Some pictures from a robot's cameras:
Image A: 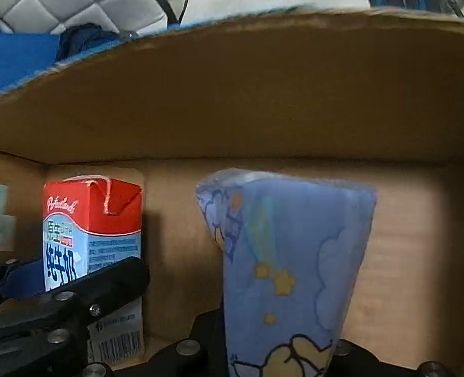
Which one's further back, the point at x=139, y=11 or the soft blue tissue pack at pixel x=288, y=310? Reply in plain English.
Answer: Of the point at x=139, y=11 and the soft blue tissue pack at pixel x=288, y=310, the camera is farther from the point at x=139, y=11.
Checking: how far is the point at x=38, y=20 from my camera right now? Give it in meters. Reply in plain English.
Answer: Seen from the camera, the point at x=38, y=20 lies at a depth of 0.646 m.
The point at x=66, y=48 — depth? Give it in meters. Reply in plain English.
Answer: From the lens, the point at x=66, y=48 is about 0.651 m away.
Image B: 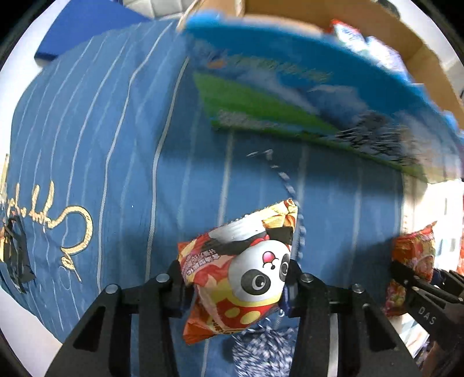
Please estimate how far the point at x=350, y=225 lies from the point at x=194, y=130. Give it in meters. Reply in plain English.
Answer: In the real scene, the point at x=350, y=225 and the point at x=194, y=130 are separated by 0.173 m, point to point.
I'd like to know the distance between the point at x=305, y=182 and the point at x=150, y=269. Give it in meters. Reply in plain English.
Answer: Taking depth into account, the point at x=305, y=182 and the point at x=150, y=269 are 0.163 m apart.
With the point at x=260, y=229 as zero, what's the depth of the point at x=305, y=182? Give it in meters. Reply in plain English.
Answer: The distance from the camera to the point at x=305, y=182 exceeds that to the point at x=260, y=229 by 0.060 m.
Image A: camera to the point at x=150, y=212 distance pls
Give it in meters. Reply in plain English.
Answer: The point at x=150, y=212 lies at roughly 0.167 m from the camera.
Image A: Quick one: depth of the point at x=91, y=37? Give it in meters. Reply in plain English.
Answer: Along the camera's viewing axis, the point at x=91, y=37 is 0.643 m out.
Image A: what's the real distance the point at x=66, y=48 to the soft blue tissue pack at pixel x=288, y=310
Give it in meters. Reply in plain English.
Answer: The real-world distance between the point at x=66, y=48 and the soft blue tissue pack at pixel x=288, y=310 is approximately 0.834 m.
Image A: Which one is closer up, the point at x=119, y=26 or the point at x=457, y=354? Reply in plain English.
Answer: Of the point at x=119, y=26 and the point at x=457, y=354, the shallower in depth is the point at x=457, y=354.
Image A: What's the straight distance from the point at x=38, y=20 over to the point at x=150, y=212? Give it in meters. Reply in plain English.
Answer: The point at x=38, y=20 and the point at x=150, y=212 sit about 0.849 m from each other.
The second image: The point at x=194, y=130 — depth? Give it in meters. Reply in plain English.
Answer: The camera is separated from the point at x=194, y=130 by 0.161 m.
